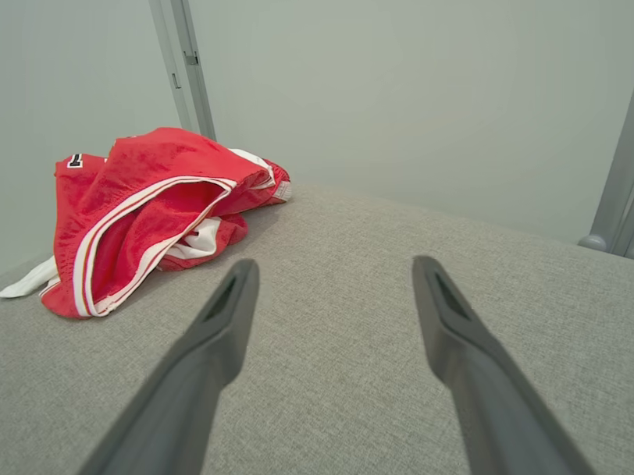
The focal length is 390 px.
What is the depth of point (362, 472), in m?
0.19
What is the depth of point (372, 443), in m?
0.20
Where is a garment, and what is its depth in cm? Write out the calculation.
Pixel: (153, 200)
Endpoints: (114, 143), (181, 268)
Apparent span = √((181 - 114)² + (268 - 143)²) = 142 px
Actual span ≈ 13.9 cm
Distance = focal length × actual span / apparent span = 390 × 13.9 / 142 = 38.2 cm
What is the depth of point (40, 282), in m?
0.37
